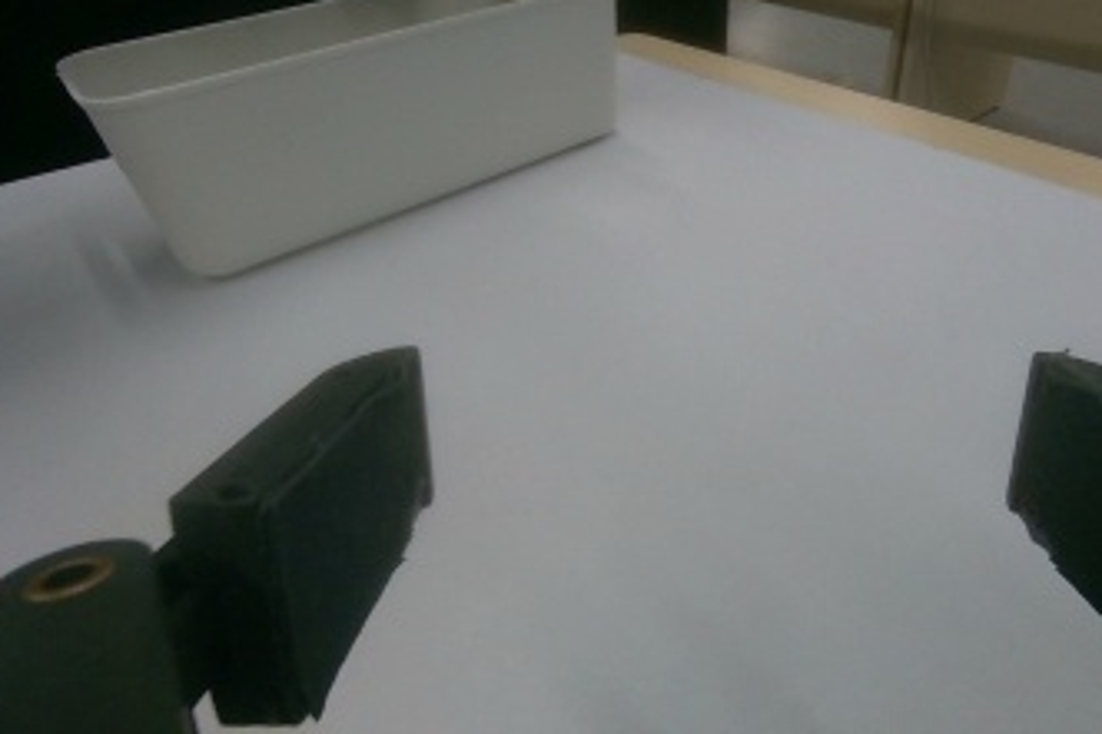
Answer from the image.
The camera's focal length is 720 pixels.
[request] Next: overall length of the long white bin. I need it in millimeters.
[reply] Approximately 256mm.
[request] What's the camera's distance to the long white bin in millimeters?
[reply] Approximately 340mm.
